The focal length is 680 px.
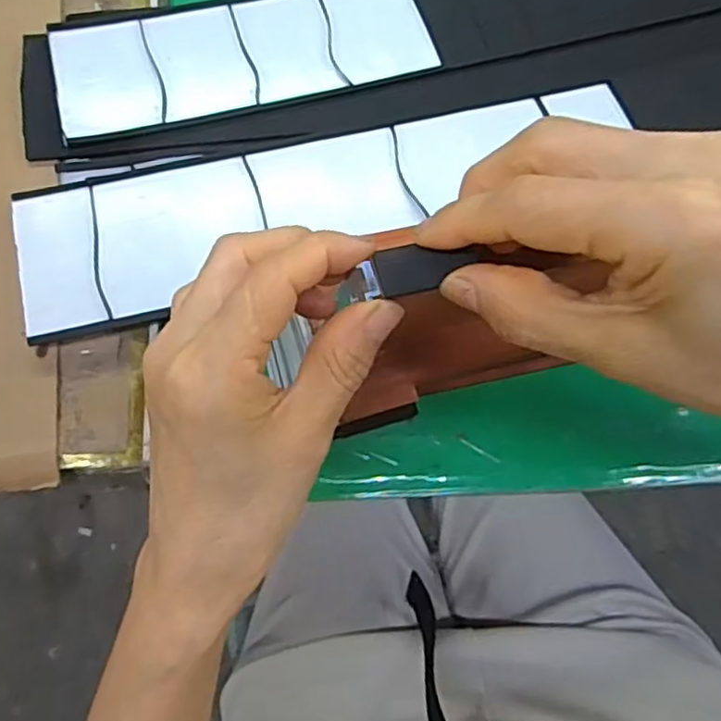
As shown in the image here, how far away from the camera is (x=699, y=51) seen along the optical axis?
470mm

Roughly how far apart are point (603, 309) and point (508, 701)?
384mm

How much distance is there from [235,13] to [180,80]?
0.227 feet

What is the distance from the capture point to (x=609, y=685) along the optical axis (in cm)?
50.1

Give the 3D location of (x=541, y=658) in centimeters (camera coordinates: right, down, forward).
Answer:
(11.2, 18.9, 50.6)

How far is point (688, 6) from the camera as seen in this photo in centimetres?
47.4

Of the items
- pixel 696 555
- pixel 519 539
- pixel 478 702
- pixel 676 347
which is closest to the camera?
pixel 676 347

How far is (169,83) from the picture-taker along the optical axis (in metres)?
0.42

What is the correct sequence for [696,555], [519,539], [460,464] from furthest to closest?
[696,555]
[519,539]
[460,464]

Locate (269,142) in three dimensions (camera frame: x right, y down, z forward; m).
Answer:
(-0.060, -0.145, 0.430)

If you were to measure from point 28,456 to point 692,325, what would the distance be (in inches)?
13.48

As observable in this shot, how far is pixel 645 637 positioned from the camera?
51.5 cm

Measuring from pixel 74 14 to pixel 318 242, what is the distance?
35.6cm

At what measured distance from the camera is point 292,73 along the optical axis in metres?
0.43

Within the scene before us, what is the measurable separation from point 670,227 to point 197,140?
0.33 m

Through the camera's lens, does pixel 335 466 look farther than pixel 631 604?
No

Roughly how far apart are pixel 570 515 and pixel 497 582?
3.17 inches

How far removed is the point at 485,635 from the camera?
51.0cm

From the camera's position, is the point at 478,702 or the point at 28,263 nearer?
the point at 28,263

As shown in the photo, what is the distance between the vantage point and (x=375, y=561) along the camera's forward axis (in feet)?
1.77

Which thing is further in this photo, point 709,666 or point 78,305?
point 709,666

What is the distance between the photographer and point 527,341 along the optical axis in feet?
0.66

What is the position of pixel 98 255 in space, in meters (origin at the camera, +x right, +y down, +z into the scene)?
(-0.158, -0.063, 0.383)
